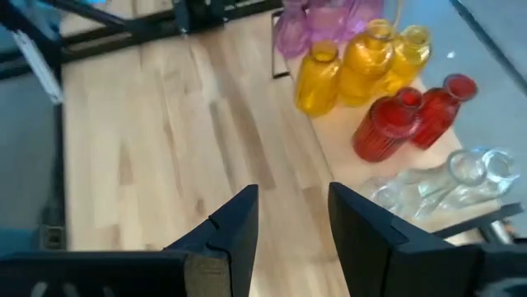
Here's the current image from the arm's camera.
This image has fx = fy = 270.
Input: To pick up the yellow vase at pixel (x=315, y=98), how wide is it across? (Unit: m)
Output: 0.048 m or so.
Input: Does the width of the red vase at pixel (x=390, y=123) exceed 0.024 m? (yes/no)
Output: Yes
